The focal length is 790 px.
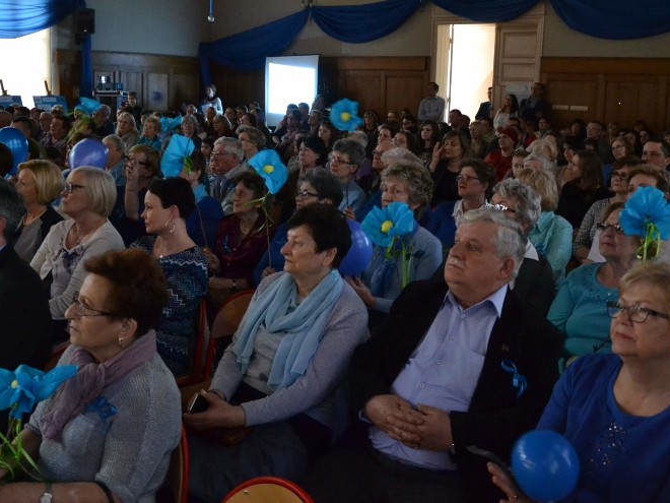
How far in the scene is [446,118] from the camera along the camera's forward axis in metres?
12.6

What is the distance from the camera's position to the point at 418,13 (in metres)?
12.4

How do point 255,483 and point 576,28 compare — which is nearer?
point 255,483

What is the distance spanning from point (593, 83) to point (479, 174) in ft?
26.2

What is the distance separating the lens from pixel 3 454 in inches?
72.3

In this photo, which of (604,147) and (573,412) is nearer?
(573,412)

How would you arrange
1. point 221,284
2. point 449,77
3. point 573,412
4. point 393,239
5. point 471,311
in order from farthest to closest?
point 449,77 → point 221,284 → point 393,239 → point 471,311 → point 573,412

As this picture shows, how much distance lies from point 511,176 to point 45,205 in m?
3.51

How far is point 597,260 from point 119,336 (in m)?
2.55

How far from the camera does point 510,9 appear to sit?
1126cm

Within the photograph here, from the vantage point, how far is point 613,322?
1758 millimetres

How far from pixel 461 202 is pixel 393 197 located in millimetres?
444

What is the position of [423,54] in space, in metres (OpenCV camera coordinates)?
(1.40, -3.11, 12.55)

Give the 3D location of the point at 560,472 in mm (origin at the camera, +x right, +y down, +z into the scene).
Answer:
(428, 418, 1518)

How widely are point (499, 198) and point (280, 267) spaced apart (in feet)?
3.33

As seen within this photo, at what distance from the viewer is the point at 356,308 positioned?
242 cm

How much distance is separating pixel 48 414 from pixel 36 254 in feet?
5.48

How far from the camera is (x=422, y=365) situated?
7.17 ft

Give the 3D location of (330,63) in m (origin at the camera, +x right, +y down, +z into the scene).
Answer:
(-0.08, -3.24, 13.64)

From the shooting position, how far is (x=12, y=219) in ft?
8.21

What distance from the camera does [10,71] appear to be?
1298 centimetres

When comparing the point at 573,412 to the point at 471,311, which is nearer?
the point at 573,412

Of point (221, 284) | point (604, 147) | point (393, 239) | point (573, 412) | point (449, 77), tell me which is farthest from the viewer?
point (449, 77)
